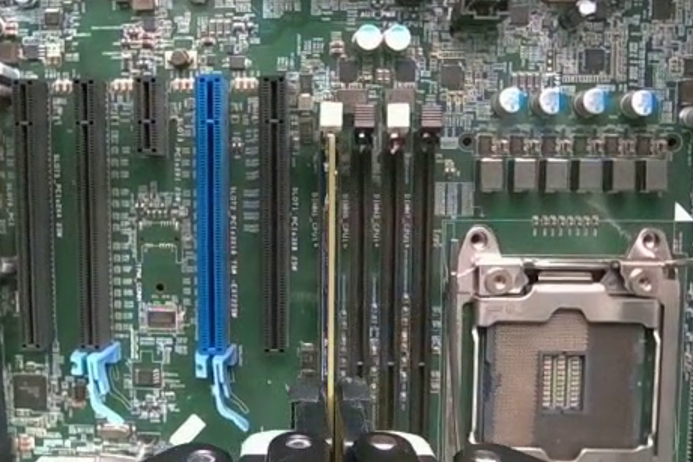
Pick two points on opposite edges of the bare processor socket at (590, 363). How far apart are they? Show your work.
Real span ≈ 7.7 cm
Endpoints: (448, 361), (678, 365)
Apparent span = √((678 − 448)² + (365 − 361)²) = 230 px
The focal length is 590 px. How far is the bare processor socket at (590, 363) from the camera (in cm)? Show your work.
Depth = focal length × real span ÷ apparent span = 590 × 7.7 ÷ 230 = 19.8 cm
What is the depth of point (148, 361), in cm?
20.5
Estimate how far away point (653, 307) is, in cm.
19.0
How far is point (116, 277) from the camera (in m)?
0.204
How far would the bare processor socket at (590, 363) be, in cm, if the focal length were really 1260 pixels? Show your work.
Depth = focal length × real span ÷ apparent span = 1260 × 7.7 ÷ 230 = 42.2 cm
